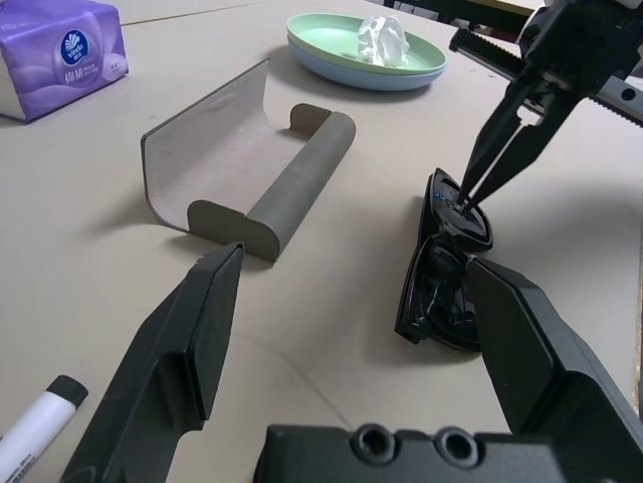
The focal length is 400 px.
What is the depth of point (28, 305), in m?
0.187
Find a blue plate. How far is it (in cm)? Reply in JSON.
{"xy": [374, 81], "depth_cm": 40.5}
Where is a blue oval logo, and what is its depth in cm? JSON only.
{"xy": [74, 45], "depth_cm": 30.8}
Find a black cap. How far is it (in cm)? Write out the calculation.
Location: (67, 387)
Edges: (53, 381), (84, 398)
Span in the image = √((84 − 53)² + (398 − 381)²) = 35 px
Actual span ≈ 1.3 cm
Depth = focal length × actual span / span in the image = 400 × 1.3 / 35 = 14.9 cm
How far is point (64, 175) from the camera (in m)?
0.259
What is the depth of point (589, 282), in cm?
25.6
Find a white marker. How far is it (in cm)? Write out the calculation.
Location: (23, 443)
Edges: (21, 417), (51, 441)
Span in the image = √((51 − 21)² + (441 − 417)²) = 38 px
Actual span ≈ 1.3 cm
Depth = focal length × actual span / span in the image = 400 × 1.3 / 38 = 13.7 cm
